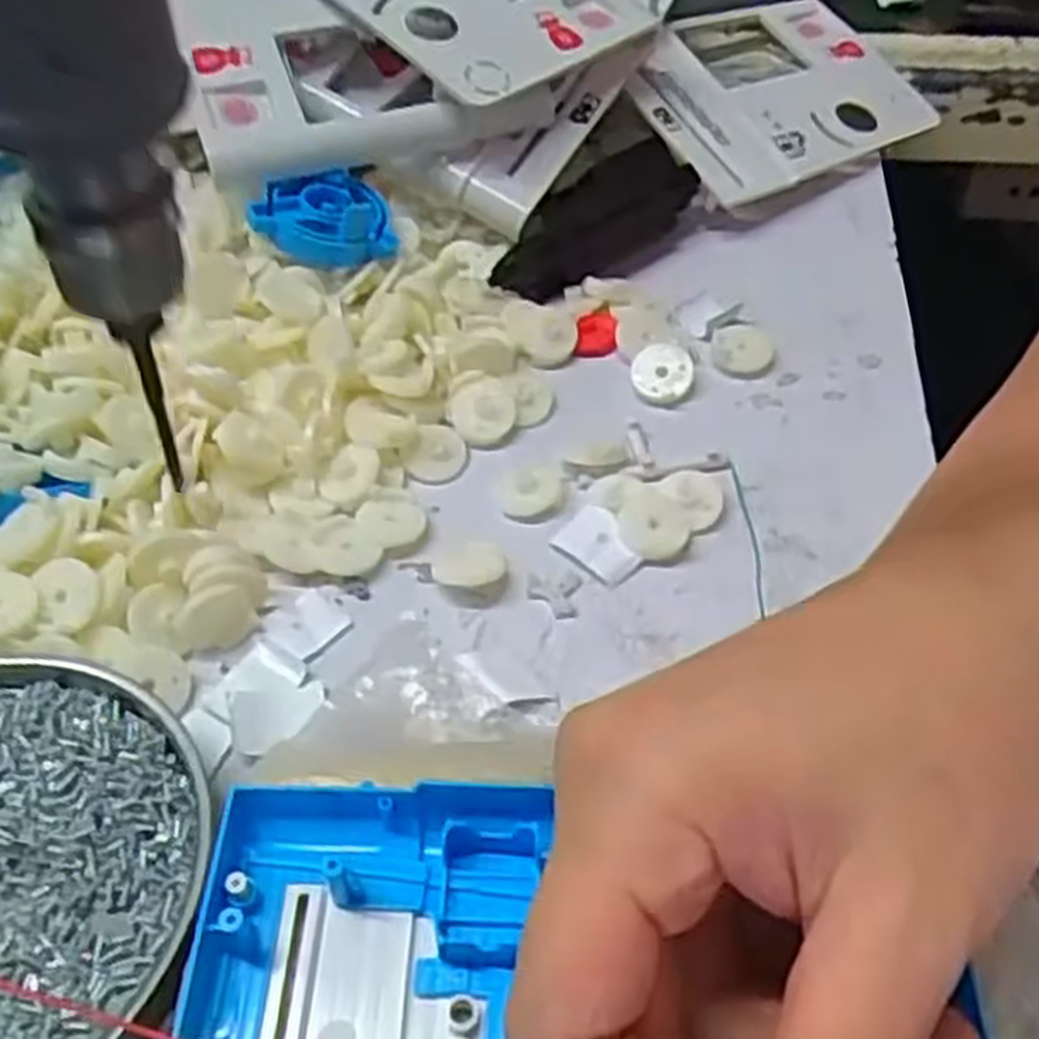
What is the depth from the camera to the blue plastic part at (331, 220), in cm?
42.5
